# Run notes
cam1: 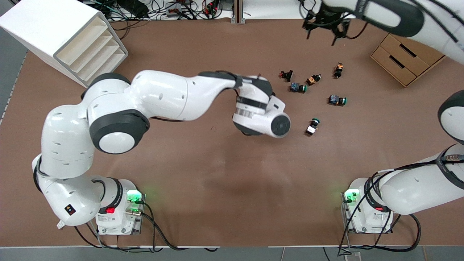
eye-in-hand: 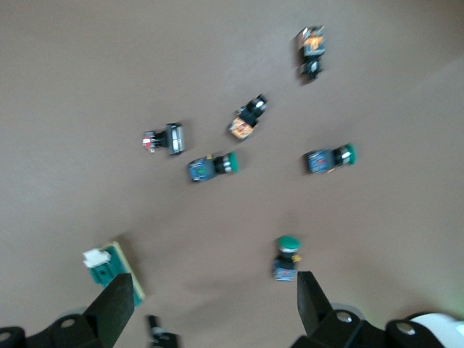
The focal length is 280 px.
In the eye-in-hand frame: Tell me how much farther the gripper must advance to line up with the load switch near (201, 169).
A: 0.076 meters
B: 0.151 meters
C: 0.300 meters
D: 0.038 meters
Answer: C
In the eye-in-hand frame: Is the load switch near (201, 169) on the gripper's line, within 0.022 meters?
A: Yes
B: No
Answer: B
